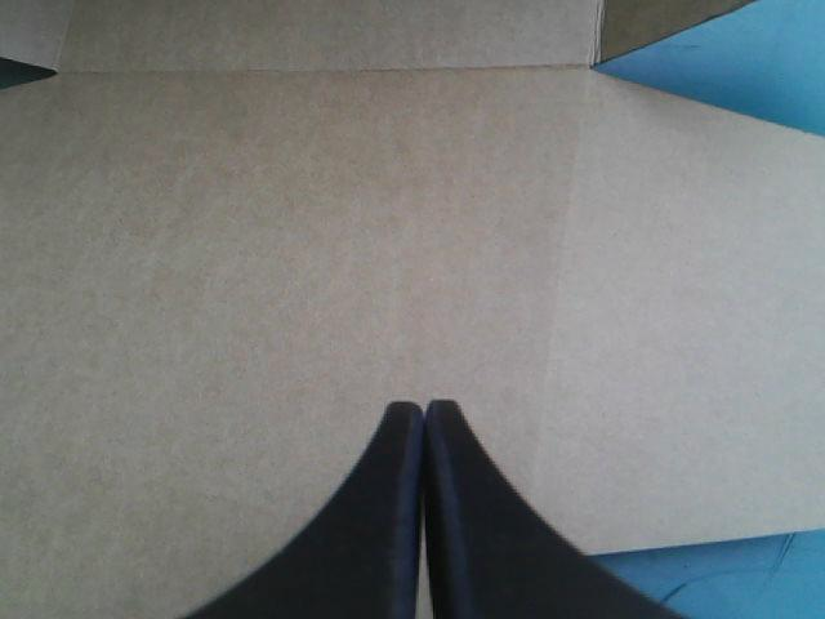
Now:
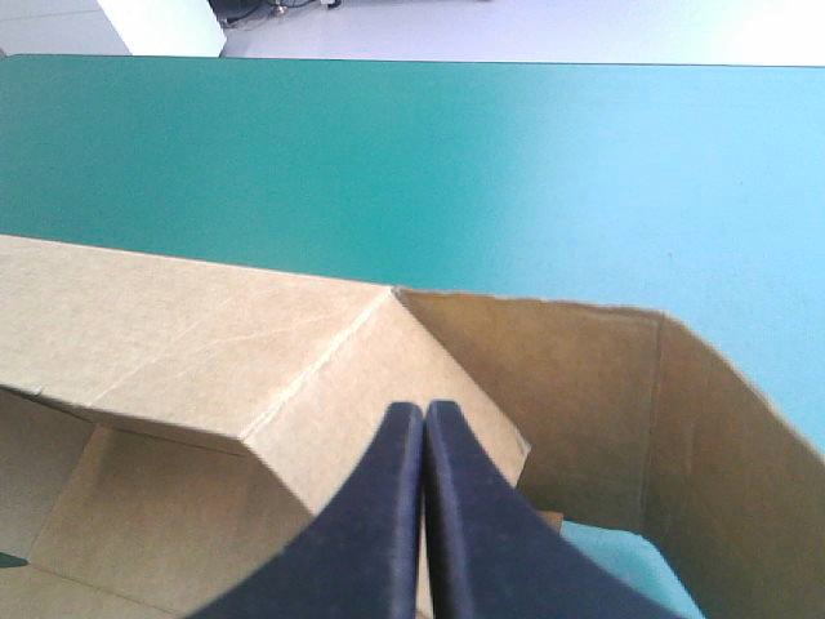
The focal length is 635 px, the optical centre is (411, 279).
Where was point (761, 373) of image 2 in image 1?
out of view
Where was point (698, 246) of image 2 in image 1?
out of view
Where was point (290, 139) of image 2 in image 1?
out of view
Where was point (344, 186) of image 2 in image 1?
out of view
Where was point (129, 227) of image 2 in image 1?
out of view
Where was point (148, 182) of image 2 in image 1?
out of view
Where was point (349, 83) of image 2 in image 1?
out of view
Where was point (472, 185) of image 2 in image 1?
out of view
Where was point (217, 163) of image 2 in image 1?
out of view
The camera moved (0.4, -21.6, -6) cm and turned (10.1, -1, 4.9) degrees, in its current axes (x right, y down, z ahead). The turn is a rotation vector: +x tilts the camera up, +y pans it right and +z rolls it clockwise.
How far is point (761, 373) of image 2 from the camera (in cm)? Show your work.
Match in image 1: out of view, so can't triangulate
Depth ≈ 40.3 cm
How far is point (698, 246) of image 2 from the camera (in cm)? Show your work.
Match in image 1: out of view, so can't triangulate
Depth ≈ 46.4 cm
